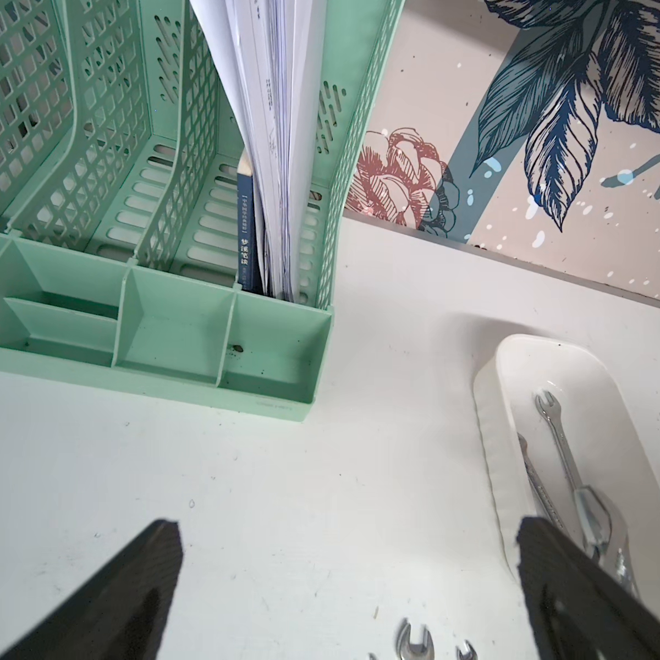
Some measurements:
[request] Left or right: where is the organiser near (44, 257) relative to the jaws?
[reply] Left.
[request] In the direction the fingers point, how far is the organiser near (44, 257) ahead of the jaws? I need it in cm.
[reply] ~21.2cm.
